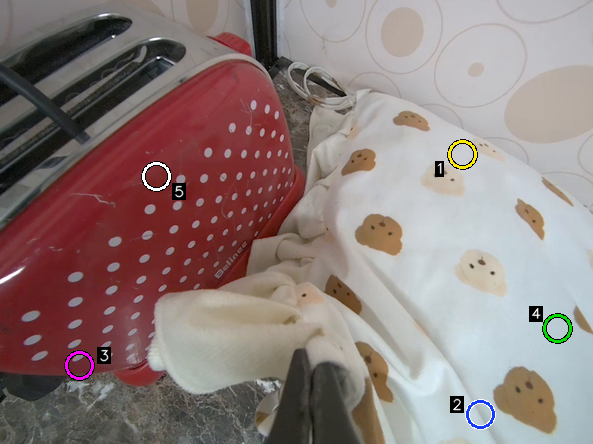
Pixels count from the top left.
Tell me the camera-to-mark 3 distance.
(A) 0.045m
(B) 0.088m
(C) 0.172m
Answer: C
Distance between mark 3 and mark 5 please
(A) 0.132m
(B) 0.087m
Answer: A
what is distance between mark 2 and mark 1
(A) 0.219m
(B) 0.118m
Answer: A
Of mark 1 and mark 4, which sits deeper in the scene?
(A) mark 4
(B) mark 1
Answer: B
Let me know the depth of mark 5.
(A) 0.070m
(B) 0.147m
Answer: B
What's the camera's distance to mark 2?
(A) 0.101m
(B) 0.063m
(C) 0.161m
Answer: C
